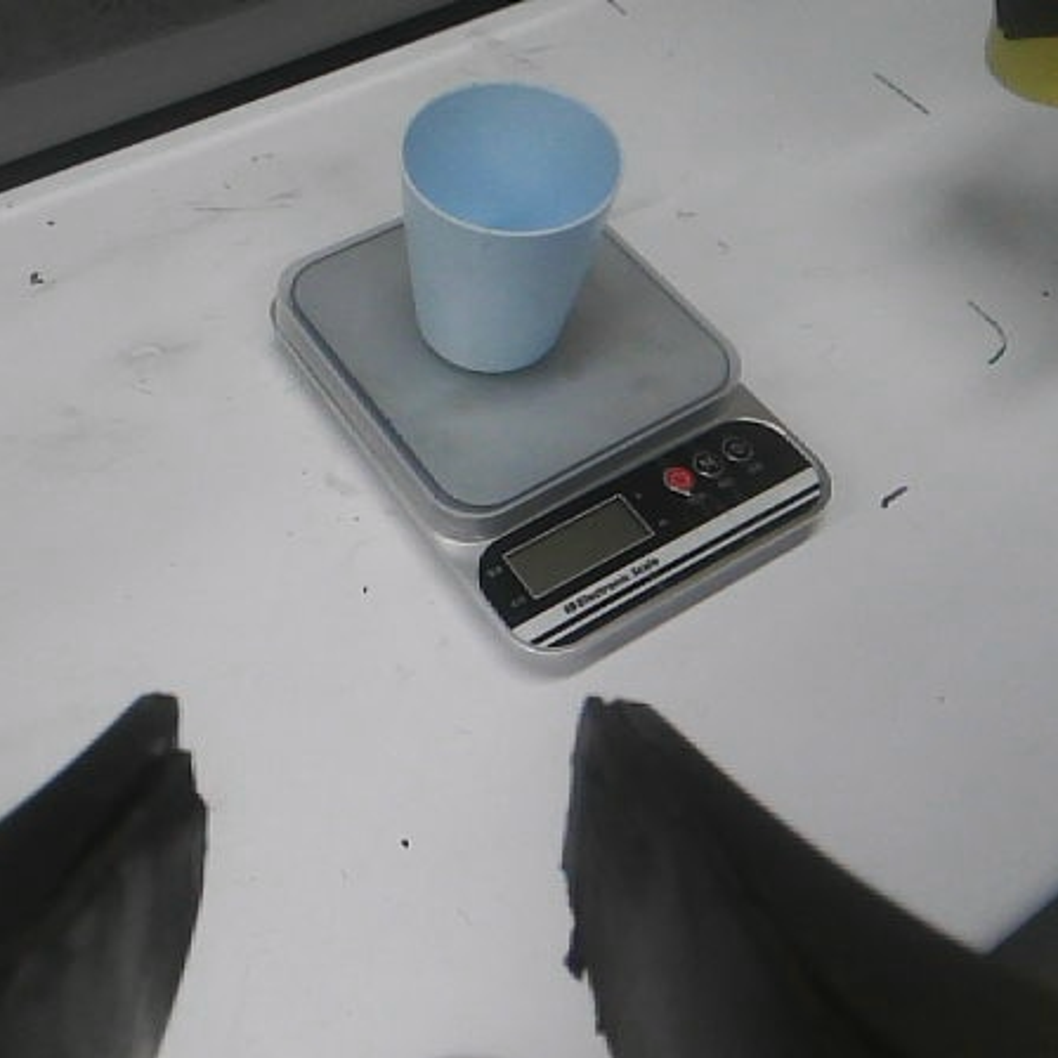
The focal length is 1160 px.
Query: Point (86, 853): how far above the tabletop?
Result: 28.3 cm.
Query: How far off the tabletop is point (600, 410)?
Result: 3.5 cm.
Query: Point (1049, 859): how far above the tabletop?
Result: 0.0 cm.
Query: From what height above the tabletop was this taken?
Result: 37.2 cm.
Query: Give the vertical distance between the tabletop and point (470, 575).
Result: 1.8 cm.
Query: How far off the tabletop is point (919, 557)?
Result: 0.0 cm.
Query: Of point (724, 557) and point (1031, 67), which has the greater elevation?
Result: Point (1031, 67).
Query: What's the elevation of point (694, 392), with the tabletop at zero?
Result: 3.4 cm.
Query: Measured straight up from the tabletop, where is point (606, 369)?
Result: 3.5 cm.
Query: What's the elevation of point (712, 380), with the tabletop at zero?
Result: 3.5 cm.
